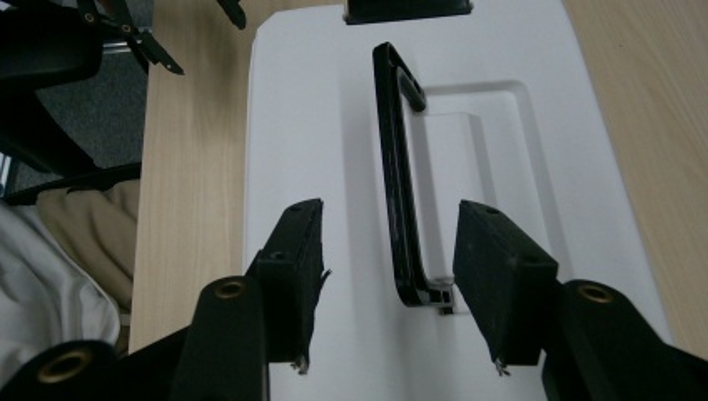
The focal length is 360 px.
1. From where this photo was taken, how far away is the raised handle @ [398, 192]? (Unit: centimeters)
12.8 centimeters
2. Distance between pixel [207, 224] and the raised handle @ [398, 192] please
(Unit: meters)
0.241 meters
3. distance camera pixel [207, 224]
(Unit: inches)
12.6 inches
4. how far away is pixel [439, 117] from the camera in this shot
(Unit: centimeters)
18.5 centimeters
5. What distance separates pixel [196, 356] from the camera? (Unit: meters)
0.053 meters
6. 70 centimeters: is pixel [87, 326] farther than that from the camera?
no
